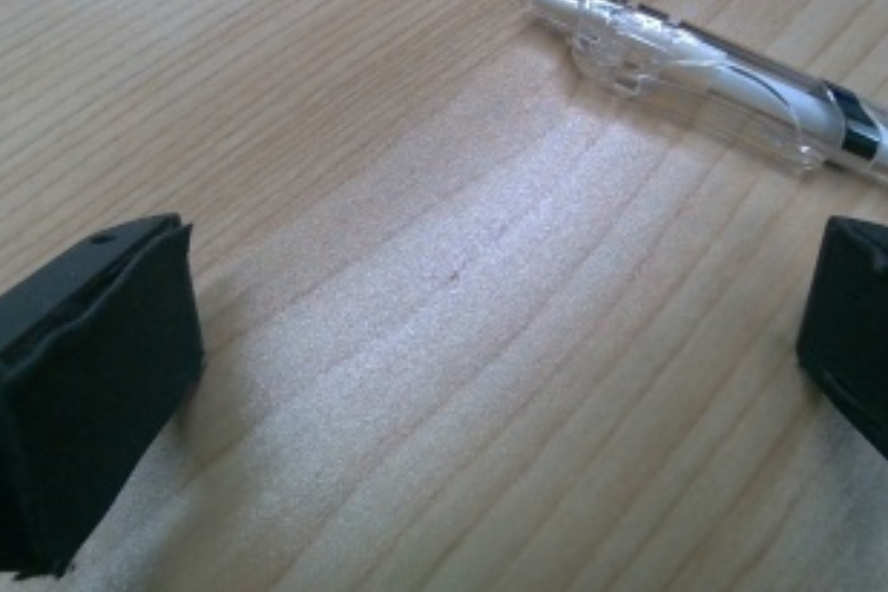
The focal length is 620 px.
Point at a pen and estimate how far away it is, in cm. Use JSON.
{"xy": [665, 64], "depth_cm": 11.0}
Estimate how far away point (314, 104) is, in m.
0.11
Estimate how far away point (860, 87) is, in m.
0.12
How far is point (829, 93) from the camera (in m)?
0.10
